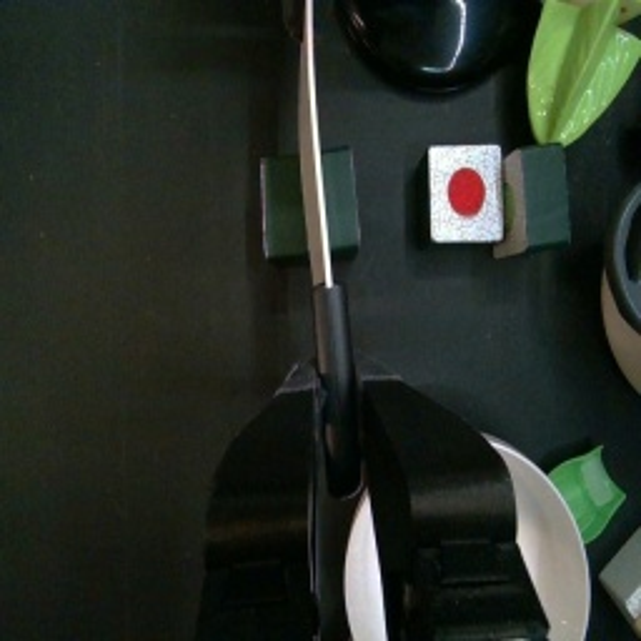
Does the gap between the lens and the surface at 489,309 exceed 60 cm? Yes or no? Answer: no
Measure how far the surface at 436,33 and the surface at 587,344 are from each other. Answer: 17 cm
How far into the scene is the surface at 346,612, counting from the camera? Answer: 22 cm
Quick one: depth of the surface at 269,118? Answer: 24 cm
